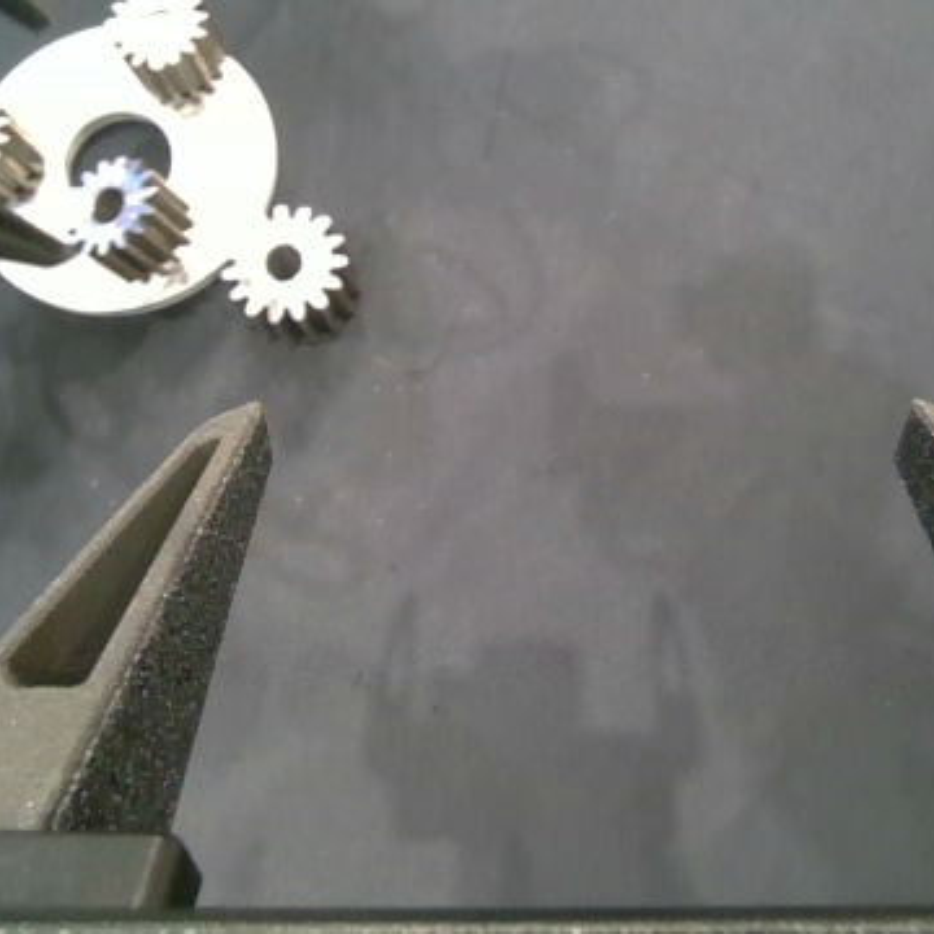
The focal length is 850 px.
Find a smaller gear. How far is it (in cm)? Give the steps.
Position in the image: (291, 273)
Endpoints: (252, 239), (351, 318)
Apparent span = √((351 - 252)² + (318 - 239)²) = 127 px
Actual span ≈ 5.1 cm
Distance from the camera = focal length × actual span / apparent span = 850 × 5.1 / 127 = 34.1 cm
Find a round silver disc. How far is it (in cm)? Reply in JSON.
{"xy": [71, 92], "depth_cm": 37.6}
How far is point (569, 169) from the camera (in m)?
0.377
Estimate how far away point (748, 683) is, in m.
0.336
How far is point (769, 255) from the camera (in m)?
0.367
